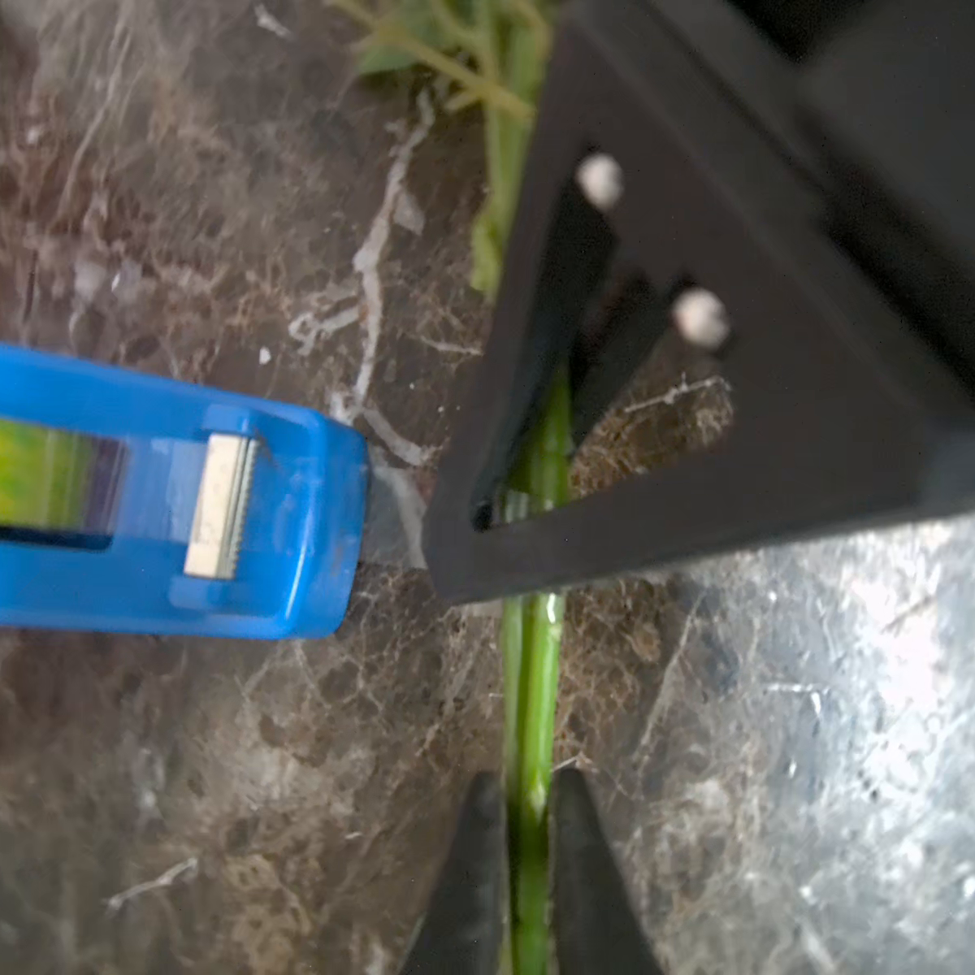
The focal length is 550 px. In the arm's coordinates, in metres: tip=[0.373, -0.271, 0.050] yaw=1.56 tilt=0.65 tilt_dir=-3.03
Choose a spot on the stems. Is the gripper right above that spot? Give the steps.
Stems: at (530, 677)
Where the gripper would land: (529, 795)
Gap right in the picture ≈ 0.002 m
Gap up in the picture ≈ 0.020 m
Picture right, in the arm's axes = (cos(yaw), sin(yaw)) = (cos(1.56), sin(1.56)) = (0.011, 1.000)
Picture up, in the arm's axes = (-sin(yaw), cos(yaw)) = (-1.000, 0.011)
Move = gap right * picture right + gap up * picture up = 0.002 * (0.011, 1.000) + 0.020 * (-1.000, 0.011) = (-0.020, 0.002) m
Target = tip + move = (0.373, -0.271) + (-0.020, 0.002) = (0.353, -0.269) m
Distance to move = sqrt((-0.020)^2 + 0.002^2) = 0.02010 m
Lined up (within 0.02 m)? 0.02010 >= 0.02, so no
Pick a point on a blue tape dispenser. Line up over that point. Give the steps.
Blue tape dispenser: at (94, 479)
Where the gripper would land: (529, 795)
Gap right in the picture ≈ -0.091 m
Gap up in the picture ≈ 0.054 m
Picture right, in the arm's axes = (cos(yaw), sin(yaw)) = (cos(1.56), sin(1.56)) = (0.011, 1.000)
Picture up, in the arm's axes = (-sin(yaw), cos(yaw)) = (-1.000, 0.011)
Move = gap right * picture right + gap up * picture up = -0.091 * (0.011, 1.000) + 0.054 * (-1.000, 0.011) = (-0.055, -0.090) m
Target = tip + move = (0.373, -0.271) + (-0.055, -0.090) = (0.318, -0.361) m
Distance to move = sqrt((-0.055)^2 + (-0.090)^2) = 0.105 m
Lined up before the move (within 0.02 m)? 0.105 >= 0.02, so no
